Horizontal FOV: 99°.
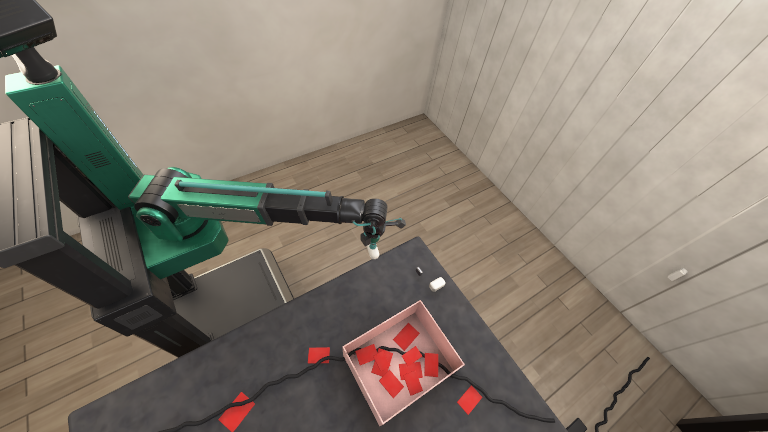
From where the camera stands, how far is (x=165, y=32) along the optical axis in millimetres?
1545

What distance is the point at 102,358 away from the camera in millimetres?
1685

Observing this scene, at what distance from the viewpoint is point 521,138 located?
7.214 ft

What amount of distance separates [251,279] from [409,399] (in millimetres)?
1060

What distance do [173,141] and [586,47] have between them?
231.3cm

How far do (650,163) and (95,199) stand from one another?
7.519ft

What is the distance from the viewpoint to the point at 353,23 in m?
2.014

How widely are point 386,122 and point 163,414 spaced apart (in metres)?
2.433

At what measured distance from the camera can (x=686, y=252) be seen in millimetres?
1618

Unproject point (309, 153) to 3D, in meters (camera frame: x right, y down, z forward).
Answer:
(-0.593, -0.497, 2.622)

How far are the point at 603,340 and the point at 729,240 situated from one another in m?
0.841

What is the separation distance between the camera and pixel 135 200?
3.179ft

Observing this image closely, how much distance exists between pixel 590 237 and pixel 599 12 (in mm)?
1228

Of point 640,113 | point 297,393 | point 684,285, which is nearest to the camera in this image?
point 297,393

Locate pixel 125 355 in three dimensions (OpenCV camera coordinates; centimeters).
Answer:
(-133.5, 72.0, 170.2)

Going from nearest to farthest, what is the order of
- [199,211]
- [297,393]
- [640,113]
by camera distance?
[199,211]
[297,393]
[640,113]

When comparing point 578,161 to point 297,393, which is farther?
point 578,161

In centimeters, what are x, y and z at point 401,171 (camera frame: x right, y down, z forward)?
(13.8, -35.1, 259.7)

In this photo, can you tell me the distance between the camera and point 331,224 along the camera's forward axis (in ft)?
7.420

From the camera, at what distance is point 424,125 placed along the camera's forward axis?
2935 millimetres

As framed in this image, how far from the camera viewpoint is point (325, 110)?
7.863 ft

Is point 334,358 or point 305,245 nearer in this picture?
point 334,358

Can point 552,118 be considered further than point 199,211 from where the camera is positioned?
Yes
